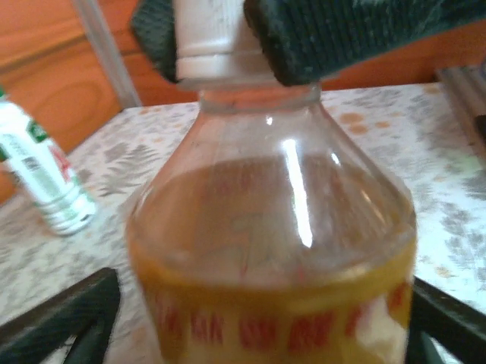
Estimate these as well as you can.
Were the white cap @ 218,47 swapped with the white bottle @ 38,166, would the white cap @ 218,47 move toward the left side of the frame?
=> yes
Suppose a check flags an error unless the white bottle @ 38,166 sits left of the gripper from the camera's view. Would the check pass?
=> yes
